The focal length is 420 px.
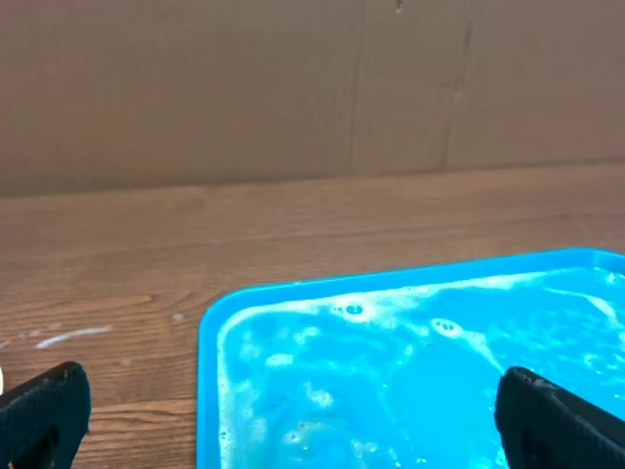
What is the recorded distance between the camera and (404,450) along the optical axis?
0.255m

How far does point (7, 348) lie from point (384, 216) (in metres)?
0.403

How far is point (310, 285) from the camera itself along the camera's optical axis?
37.5 cm

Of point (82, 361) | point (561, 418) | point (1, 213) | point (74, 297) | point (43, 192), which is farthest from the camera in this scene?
point (43, 192)

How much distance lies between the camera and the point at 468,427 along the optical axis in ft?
0.881

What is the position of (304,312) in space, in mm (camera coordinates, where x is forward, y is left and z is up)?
(361, 7, -66)

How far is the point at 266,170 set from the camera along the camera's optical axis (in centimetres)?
61.8

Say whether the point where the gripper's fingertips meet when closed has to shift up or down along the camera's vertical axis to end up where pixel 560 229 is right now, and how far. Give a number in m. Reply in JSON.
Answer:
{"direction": "up", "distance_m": 0.039}

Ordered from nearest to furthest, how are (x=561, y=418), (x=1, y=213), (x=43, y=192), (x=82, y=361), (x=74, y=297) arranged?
(x=561, y=418)
(x=82, y=361)
(x=74, y=297)
(x=1, y=213)
(x=43, y=192)

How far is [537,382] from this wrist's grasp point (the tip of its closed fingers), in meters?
0.051

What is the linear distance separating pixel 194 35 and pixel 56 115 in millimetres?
217

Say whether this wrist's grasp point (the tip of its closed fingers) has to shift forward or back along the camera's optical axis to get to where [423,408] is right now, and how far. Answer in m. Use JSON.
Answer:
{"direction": "forward", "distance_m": 0.186}

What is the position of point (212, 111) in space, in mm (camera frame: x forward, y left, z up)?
(565, 134, 166)

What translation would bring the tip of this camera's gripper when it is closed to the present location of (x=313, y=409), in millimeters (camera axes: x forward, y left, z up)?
(183, -6, -81)

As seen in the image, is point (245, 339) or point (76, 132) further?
point (76, 132)

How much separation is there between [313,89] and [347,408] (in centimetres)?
41.9

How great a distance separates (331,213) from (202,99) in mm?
229

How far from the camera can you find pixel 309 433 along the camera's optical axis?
0.864ft

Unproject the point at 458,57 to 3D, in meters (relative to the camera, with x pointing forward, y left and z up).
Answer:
(0.568, -0.194, 0.234)

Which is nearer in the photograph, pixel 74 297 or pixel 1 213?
pixel 74 297

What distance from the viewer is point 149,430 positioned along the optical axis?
0.871 feet

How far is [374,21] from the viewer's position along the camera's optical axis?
0.529 m

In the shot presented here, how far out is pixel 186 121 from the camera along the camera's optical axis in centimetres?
56.9

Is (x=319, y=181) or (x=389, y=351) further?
(x=319, y=181)

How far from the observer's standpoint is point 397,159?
63.5 cm

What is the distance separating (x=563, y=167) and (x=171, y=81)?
58.9 centimetres

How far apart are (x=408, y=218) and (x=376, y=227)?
4.7cm
